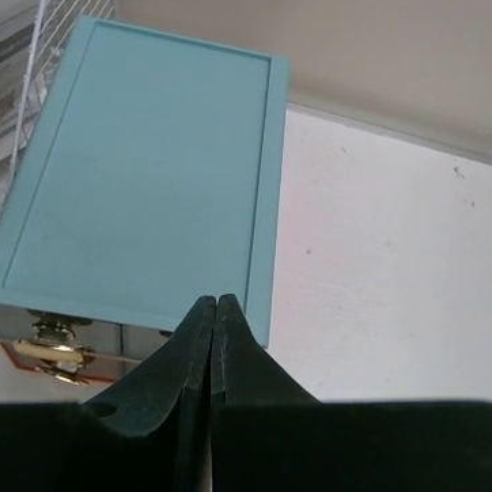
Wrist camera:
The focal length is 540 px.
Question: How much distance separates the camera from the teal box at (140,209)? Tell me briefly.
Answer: Along the camera's viewing axis, the teal box at (140,209) is 32.6 cm out.

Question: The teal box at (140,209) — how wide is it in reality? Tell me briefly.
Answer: For the teal box at (140,209), the width is 15.9 cm.

